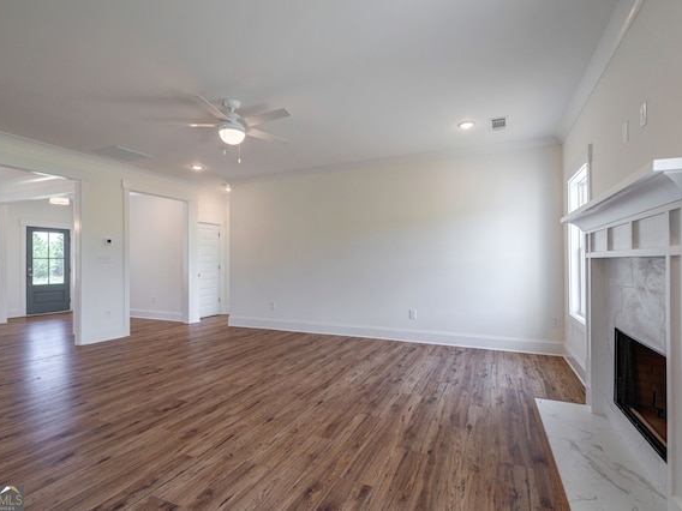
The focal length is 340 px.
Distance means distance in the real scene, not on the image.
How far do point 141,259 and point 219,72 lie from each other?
232 inches

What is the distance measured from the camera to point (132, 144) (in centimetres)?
440

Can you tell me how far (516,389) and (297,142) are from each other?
12.1ft

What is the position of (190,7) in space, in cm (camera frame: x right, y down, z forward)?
(-93, -152, 205)

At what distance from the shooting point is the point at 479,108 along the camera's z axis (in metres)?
3.49

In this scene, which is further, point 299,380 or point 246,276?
point 246,276

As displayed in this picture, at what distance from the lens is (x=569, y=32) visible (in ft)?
7.72

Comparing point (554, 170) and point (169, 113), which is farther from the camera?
point (554, 170)

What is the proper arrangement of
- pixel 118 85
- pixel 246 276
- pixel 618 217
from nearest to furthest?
pixel 618 217, pixel 118 85, pixel 246 276

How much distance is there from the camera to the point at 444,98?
128 inches

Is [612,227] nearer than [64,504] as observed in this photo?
No

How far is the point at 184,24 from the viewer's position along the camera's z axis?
2.19 m

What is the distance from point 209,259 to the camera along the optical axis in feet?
24.5

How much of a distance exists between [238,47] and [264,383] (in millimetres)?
2909

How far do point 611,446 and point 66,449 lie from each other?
3.44 meters

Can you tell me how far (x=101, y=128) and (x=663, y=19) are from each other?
16.1ft

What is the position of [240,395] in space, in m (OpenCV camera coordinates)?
(-0.91, 1.26, 3.03)

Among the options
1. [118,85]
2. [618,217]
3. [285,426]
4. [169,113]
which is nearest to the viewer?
[618,217]

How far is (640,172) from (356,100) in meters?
2.49

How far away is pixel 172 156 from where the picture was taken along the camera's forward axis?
4.93 meters

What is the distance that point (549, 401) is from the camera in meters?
2.88

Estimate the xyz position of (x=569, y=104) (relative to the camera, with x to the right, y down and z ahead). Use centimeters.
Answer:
(224, -148, 341)

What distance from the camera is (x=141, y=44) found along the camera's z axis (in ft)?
7.79
